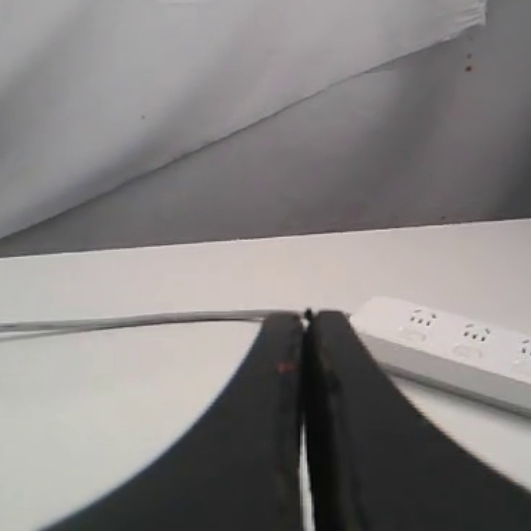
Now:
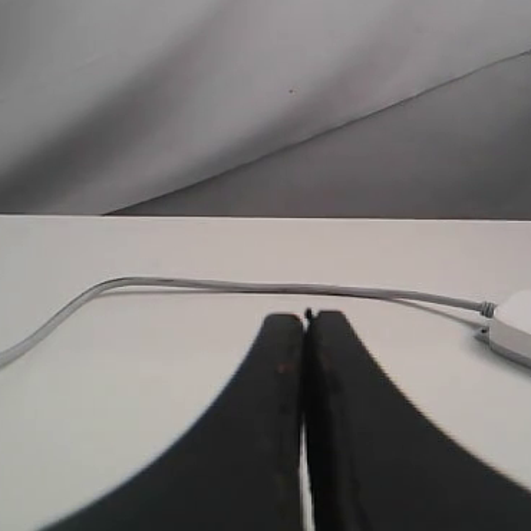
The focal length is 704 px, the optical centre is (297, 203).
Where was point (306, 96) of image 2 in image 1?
[160, 122]
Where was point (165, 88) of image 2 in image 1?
[7, 121]
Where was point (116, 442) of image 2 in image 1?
out of view
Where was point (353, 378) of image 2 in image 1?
on the gripper
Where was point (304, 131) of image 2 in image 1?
[161, 157]
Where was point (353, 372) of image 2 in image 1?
on the gripper
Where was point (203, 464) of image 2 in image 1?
on the gripper
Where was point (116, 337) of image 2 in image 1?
out of view
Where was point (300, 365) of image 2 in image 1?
on the gripper
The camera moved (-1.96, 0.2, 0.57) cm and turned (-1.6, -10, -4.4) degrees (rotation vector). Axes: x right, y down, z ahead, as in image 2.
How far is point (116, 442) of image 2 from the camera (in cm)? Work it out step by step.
In image 1: out of view, so can't triangulate
Depth ≈ 41.7 cm
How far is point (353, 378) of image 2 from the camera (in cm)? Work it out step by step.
In image 1: it moves with the camera, so can't triangulate
Depth ≈ 9.2 cm
